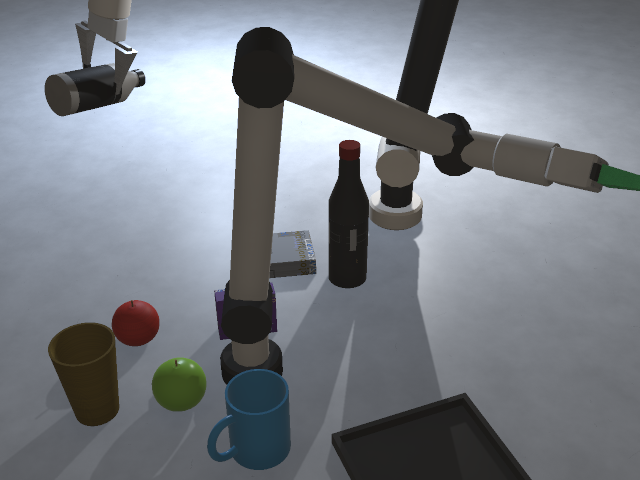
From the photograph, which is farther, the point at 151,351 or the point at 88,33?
the point at 88,33

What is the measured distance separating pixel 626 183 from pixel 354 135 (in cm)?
77.7

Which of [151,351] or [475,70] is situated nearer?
[151,351]

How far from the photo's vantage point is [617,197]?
141.1 cm

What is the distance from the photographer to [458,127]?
1032 mm

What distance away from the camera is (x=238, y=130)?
32.74 inches

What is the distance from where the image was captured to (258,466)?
35.64 inches

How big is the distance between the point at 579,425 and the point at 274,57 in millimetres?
584

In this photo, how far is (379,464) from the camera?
911 mm

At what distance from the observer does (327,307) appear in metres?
1.156

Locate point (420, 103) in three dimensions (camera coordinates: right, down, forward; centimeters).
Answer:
(15.6, -21.2, 121.0)

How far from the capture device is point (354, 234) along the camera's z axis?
44.84 inches

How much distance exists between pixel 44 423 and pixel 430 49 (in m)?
0.746

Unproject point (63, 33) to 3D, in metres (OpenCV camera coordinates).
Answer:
(-0.709, -0.571, 2.149)

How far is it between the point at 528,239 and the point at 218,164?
23.97 inches

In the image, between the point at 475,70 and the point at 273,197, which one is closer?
the point at 273,197

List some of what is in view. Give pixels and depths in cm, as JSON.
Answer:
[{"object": "mug", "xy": [255, 430], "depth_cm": 87.1}]

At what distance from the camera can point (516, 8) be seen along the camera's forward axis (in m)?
2.306
